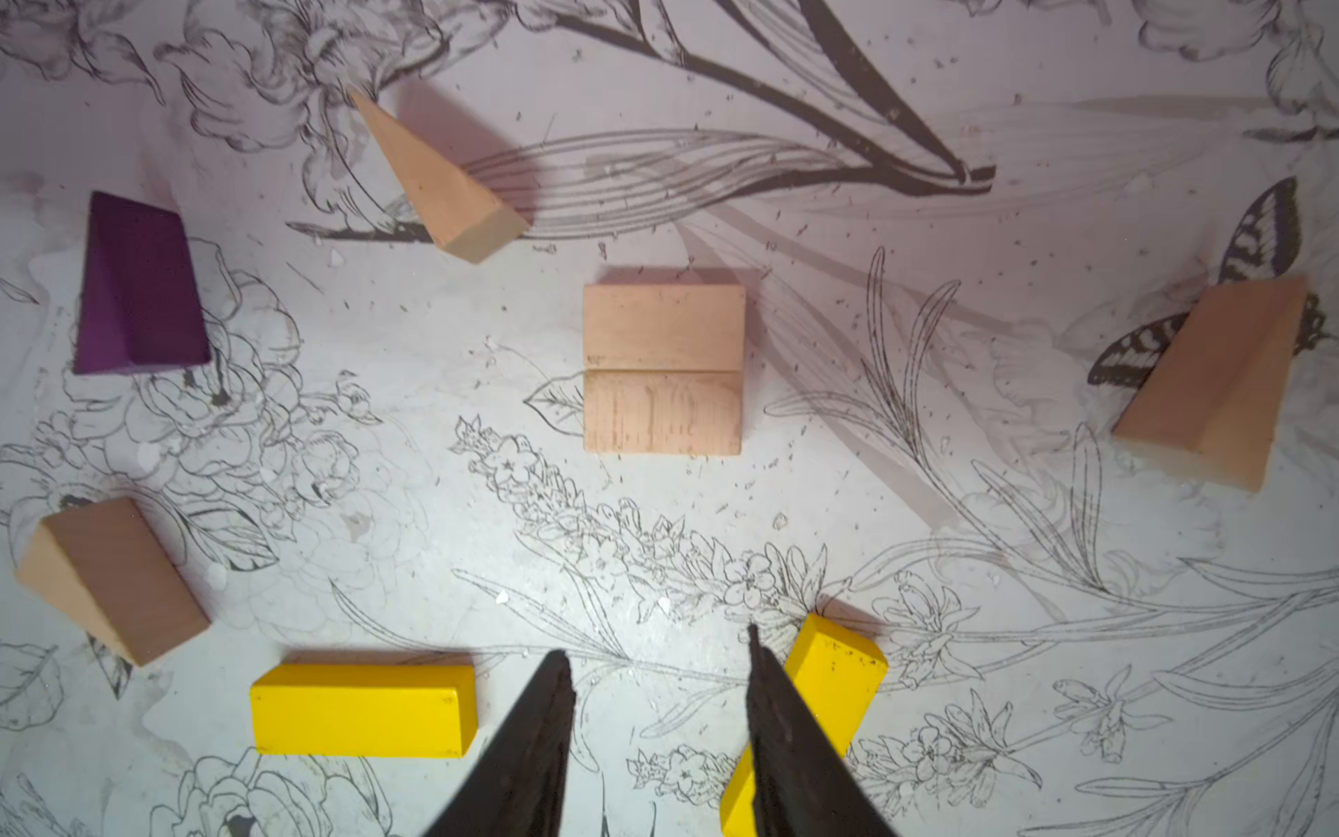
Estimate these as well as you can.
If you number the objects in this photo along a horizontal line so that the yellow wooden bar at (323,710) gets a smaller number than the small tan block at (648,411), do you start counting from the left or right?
left
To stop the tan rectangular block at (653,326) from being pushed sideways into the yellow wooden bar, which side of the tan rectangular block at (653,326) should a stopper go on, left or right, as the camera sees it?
left
